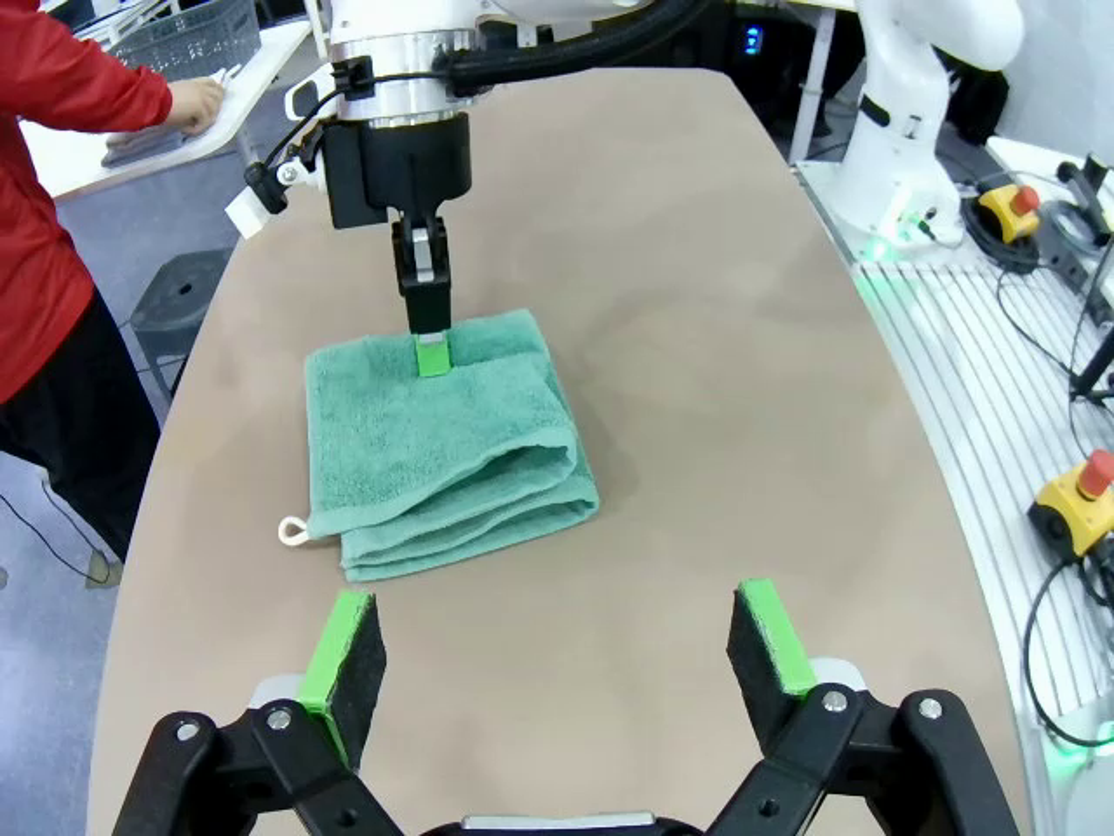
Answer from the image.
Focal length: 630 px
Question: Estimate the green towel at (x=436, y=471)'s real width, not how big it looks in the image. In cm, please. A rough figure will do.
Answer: Roughly 17 centimeters.

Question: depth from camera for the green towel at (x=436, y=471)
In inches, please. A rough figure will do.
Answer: Roughly 15 inches.

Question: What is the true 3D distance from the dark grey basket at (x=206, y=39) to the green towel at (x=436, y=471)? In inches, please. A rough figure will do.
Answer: Roughly 39 inches.

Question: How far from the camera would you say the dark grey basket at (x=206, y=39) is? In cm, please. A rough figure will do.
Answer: Roughly 83 centimeters.

